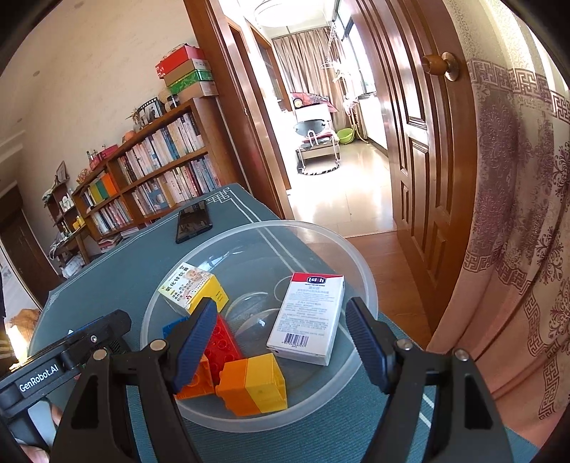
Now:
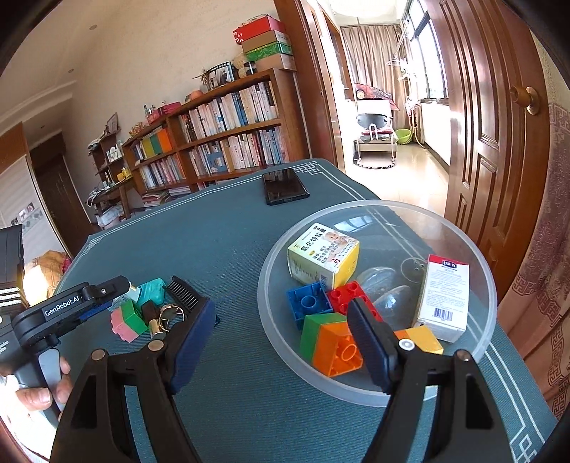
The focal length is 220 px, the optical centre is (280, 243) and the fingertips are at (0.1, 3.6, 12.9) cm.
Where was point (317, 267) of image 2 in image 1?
[176, 304]
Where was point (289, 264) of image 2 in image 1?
[167, 302]
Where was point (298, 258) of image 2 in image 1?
[166, 298]
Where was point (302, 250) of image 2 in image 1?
[166, 291]
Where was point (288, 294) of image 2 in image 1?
[163, 329]
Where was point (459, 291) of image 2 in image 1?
[323, 310]
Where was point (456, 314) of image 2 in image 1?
[314, 338]
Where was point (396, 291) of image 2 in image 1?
[264, 315]
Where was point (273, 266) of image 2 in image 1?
[155, 306]
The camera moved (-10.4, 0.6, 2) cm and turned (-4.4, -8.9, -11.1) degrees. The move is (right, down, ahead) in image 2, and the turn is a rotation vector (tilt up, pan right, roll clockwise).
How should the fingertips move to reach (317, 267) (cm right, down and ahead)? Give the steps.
Same point in image 1: (176, 304)
Lens distortion: too large to triangulate
Depth by eye: about 17.8 cm
Right of the camera = (x - centre x) * depth / focal length = (317 - 280) * 17.8 / 220 = 3.0 cm
Down from the camera = (y - centre y) * depth / focal length = (267 - 243) * 17.8 / 220 = 1.9 cm
Offset = (right, down, depth) - fingertips = (3.0, 1.9, 17.8) - (0.1, 3.6, 12.9) = (2.9, -1.7, 4.9) cm
Is that point where the fingertips would close? no
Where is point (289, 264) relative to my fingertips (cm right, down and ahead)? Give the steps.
Same point in image 1: (167, 302)
Lens distortion: too large to triangulate
Depth by eye: about 20.8 cm
Right of the camera = (x - centre x) * depth / focal length = (289 - 280) * 20.8 / 220 = 0.9 cm
Down from the camera = (y - centre y) * depth / focal length = (264 - 243) * 20.8 / 220 = 2.0 cm
Offset = (right, down, depth) - fingertips = (0.9, 2.0, 20.8) - (0.1, 3.6, 12.9) = (0.8, -1.6, 7.9) cm
Is that point where the fingertips would close? no
